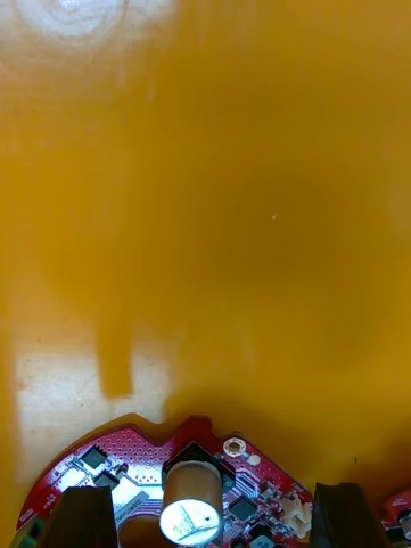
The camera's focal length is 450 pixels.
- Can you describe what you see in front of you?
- I see a glossy yellow-orange surface that is mostly bare. Along the bottom is a red circuit board with small chips and a metallic cylinder, with dark shapes at either side of it. Part of another red item shows at the bottom right edge.
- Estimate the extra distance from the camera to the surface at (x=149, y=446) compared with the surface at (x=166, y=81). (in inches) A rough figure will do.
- approximately 1 inch
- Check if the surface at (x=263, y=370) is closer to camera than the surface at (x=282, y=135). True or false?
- false
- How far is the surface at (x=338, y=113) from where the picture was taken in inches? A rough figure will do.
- approximately 4 inches
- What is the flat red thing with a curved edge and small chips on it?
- A circuit board
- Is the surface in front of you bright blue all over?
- No, it's yellow-orange.
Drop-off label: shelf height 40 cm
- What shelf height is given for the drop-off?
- 40 cm
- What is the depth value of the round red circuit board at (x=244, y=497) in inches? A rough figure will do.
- approximately 5 inches
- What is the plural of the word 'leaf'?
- Leaves
